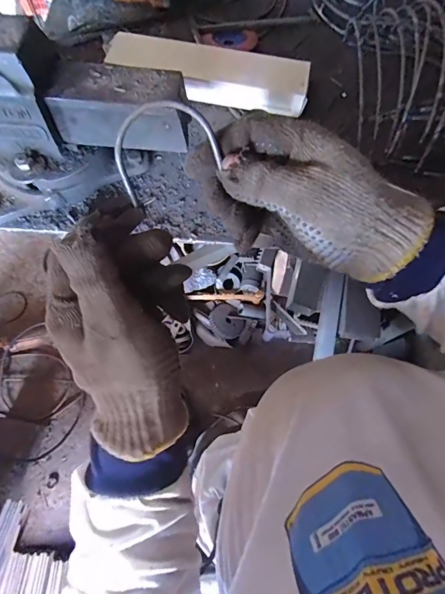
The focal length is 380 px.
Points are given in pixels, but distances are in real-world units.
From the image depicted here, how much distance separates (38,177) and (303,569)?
18.74 inches

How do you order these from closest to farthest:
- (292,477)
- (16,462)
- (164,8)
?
(292,477) < (164,8) < (16,462)

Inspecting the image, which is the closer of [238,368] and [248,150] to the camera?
[248,150]

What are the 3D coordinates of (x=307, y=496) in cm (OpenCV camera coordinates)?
(5.2, 12.4, 24.2)

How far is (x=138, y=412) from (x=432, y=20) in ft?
1.86

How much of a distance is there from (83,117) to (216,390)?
104.7 centimetres

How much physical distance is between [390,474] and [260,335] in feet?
3.72

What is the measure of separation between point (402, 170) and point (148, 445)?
19.84 inches

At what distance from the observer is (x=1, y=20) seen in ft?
1.21

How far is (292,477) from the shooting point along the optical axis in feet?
0.85

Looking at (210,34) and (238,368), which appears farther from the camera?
(238,368)

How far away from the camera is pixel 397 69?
0.47 meters

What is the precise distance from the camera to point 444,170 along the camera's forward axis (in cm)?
51.8

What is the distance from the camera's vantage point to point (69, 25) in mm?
622

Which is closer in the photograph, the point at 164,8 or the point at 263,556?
the point at 263,556

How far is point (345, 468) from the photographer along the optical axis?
9.75 inches

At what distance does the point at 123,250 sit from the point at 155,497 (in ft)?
0.51

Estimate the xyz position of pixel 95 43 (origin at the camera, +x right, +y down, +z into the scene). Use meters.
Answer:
(-0.213, -0.425, 0.604)

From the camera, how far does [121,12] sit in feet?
2.08

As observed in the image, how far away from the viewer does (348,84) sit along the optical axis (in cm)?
59.2

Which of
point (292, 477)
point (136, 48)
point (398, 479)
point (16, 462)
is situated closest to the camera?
point (398, 479)

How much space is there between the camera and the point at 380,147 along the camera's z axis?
1.682ft

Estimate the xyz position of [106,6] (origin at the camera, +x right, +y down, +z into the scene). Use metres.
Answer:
(-0.207, -0.516, 0.639)
